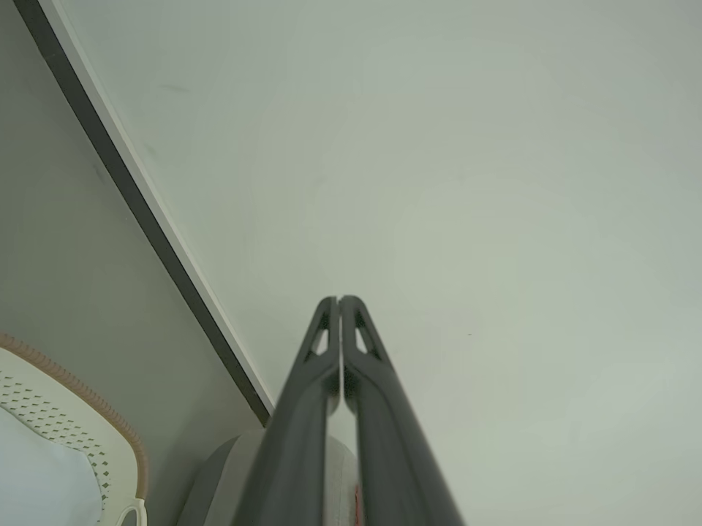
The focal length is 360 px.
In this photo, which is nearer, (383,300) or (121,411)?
(121,411)

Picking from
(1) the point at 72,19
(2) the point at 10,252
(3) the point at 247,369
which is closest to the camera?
(2) the point at 10,252

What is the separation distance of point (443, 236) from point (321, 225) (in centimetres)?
23.2

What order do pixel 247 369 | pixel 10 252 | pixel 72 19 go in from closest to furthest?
pixel 10 252, pixel 72 19, pixel 247 369

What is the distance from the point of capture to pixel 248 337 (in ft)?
2.780

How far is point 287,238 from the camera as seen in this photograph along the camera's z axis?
2.316ft

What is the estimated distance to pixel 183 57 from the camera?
0.554 m

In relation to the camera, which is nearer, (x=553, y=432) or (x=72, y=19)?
(x=72, y=19)

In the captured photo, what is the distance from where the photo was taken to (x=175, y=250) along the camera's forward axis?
71.6 centimetres

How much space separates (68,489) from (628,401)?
1138 mm

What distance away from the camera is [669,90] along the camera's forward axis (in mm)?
546

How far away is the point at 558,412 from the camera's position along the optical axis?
911 mm

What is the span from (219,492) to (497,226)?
701mm

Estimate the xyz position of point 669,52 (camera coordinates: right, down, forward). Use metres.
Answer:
(0.460, -0.304, 0.523)

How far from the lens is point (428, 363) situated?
0.854 m

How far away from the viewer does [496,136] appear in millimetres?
596

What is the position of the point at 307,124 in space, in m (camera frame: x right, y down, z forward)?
(-0.073, -0.230, 0.599)

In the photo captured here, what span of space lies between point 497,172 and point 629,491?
3.772 ft

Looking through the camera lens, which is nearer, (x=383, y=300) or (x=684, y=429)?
(x=383, y=300)

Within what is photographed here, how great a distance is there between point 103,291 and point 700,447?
4.970 ft

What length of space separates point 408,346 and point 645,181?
537mm

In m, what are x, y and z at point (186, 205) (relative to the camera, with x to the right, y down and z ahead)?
(-0.320, -0.112, 0.681)

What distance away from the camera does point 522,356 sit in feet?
2.703
